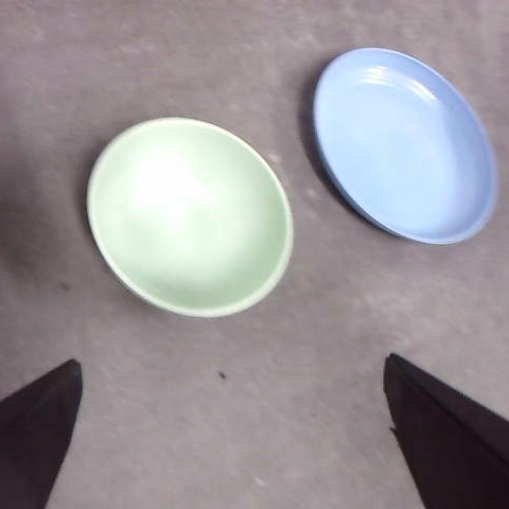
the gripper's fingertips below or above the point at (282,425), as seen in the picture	Above
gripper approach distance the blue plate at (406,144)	38.0 centimeters
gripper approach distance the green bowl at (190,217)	24.6 centimeters
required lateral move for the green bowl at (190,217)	Left
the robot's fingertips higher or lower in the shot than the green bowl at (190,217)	Lower
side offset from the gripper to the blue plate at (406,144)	Right: 16.9 centimeters
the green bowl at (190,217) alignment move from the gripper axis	Left: 3.5 centimeters; down: 3.0 centimeters
